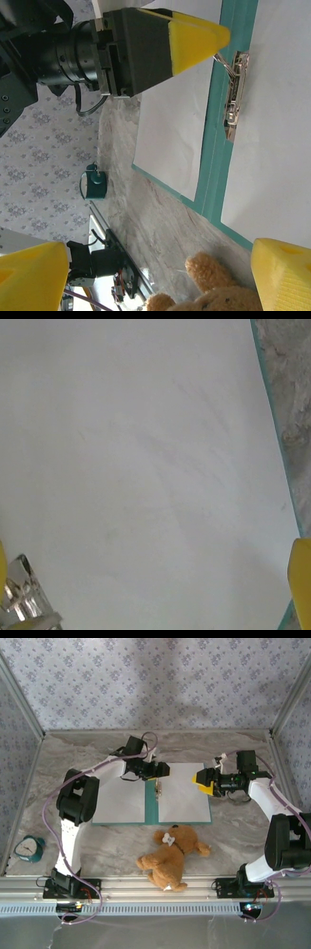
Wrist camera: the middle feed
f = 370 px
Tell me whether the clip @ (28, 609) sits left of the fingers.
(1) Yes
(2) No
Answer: 1
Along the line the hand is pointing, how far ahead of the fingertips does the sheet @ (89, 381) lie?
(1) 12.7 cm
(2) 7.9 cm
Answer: 2
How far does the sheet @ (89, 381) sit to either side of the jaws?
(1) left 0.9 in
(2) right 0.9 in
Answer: 1
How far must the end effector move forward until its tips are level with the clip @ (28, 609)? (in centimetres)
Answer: 1.8 cm
